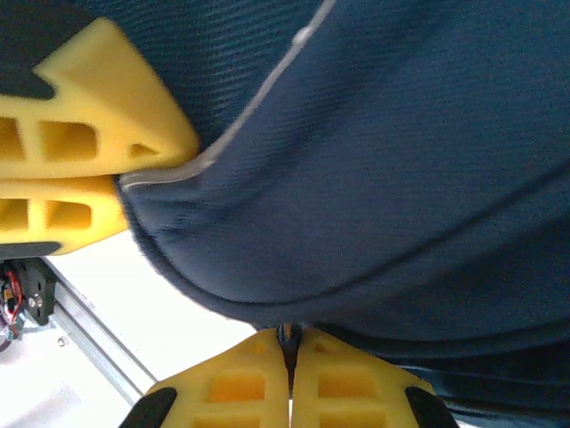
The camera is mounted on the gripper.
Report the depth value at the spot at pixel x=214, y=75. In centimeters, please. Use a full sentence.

The distance between the lens and the spot at pixel x=214, y=75 is 8.3cm.

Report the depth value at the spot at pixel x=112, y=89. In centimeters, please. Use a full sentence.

The distance between the lens and the spot at pixel x=112, y=89 is 7.4cm.

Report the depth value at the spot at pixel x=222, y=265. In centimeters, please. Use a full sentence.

The distance between the lens and the spot at pixel x=222, y=265 is 8.0cm.

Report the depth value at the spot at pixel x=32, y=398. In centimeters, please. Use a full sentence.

The distance between the lens and the spot at pixel x=32, y=398 is 43.5cm.

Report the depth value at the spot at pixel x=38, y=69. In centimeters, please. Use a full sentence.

The distance between the lens and the spot at pixel x=38, y=69 is 6.2cm.

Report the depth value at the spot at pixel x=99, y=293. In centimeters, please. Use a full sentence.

The distance between the lens and the spot at pixel x=99, y=293 is 30.2cm.

